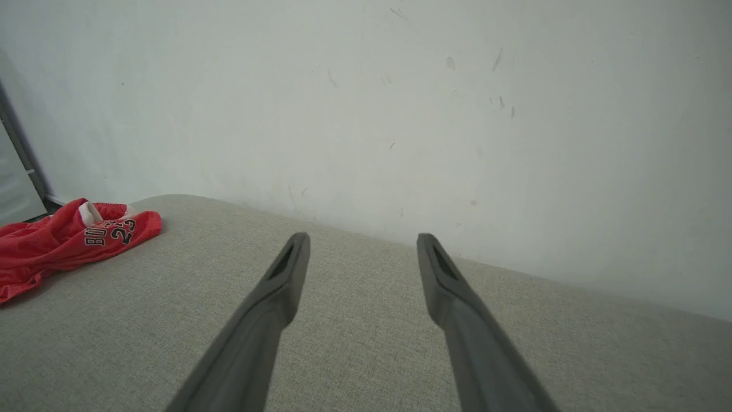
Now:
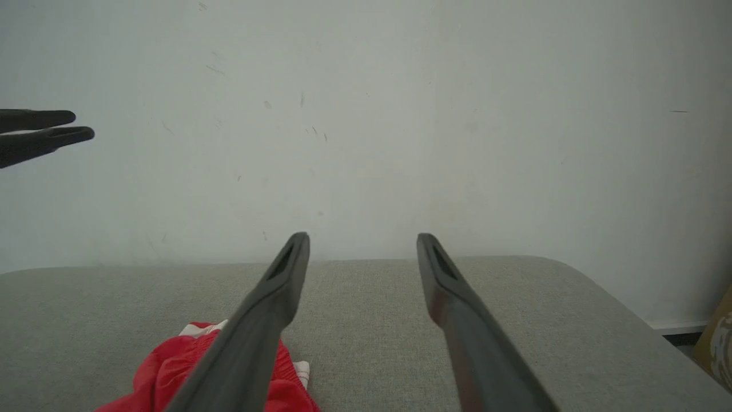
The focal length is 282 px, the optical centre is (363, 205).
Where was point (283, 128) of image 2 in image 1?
[459, 94]
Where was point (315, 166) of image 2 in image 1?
[486, 147]
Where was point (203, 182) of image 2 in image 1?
[352, 143]
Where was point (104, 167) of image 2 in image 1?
[263, 112]
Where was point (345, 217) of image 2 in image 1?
[504, 214]
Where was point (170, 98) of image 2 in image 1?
[339, 46]
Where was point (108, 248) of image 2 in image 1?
[252, 188]
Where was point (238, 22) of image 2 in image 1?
out of view
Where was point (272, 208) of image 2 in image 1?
[418, 185]
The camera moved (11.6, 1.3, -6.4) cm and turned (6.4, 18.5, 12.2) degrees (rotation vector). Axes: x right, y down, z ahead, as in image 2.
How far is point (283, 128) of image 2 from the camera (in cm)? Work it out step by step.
In image 1: (459, 94)
Lens distortion: small
With the camera's turn undone = (459, 94) rotated by (-6.4, -18.5, -12.2) degrees = (343, 126)
Shift in x = 343 - 283 = 60 px
Pixels from centre = 343 - 363 = -20 px
Depth = (focal length * move right - pixels from centre * move ahead) / shift = (282 * 11.6 - (-20) * (-6.4)) / 60 = (3271.2 - 128) / 60 = 3143.2 / 60 = 52.4 cm
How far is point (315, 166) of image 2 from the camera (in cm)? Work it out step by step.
In image 1: (486, 147)
Lens distortion: small
With the camera's turn undone = (486, 147) rotated by (-6.4, -18.5, -12.2) degrees = (377, 169)
Shift in x = 377 - 315 = 62 px
Pixels from centre = 377 - 363 = 14 px
Depth = (focal length * move right - pixels from centre * move ahead) / shift = (282 * 11.6 - 14 * (-6.4)) / 62 = (3271.2 - (-89.6)) / 62 = 3360.8 / 62 = 54.2 cm
